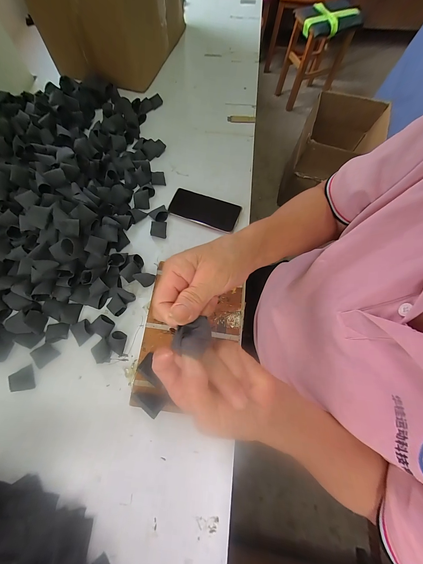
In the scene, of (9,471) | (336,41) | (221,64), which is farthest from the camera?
(336,41)

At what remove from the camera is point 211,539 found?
333 millimetres

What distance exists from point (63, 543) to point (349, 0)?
2.63 m

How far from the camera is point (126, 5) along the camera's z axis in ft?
1.83

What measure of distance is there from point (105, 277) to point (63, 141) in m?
0.36

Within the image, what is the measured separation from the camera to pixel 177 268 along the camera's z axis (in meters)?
0.18

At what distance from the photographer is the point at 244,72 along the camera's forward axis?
735mm

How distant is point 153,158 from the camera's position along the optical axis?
547mm

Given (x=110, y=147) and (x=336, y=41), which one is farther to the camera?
(x=336, y=41)

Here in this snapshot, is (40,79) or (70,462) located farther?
(40,79)

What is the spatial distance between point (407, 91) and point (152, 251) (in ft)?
4.71

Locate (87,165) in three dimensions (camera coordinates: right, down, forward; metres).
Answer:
(-0.289, -0.267, 0.471)

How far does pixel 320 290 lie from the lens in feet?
0.91

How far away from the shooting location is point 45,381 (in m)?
0.38

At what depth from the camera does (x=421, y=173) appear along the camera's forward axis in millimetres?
197

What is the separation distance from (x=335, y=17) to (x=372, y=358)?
6.248ft

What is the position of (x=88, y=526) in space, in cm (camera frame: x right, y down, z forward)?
(-19.1, 36.9, 31.8)

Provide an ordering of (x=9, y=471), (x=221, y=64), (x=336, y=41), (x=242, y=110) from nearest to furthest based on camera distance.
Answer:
(x=9, y=471), (x=242, y=110), (x=221, y=64), (x=336, y=41)

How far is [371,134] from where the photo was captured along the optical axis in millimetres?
1236

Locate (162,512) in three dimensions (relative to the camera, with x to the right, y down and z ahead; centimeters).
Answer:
(-8.1, 35.9, 33.8)

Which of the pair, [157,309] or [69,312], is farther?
[69,312]

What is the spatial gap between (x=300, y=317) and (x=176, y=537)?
1.247ft

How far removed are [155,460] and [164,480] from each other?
1.20 inches
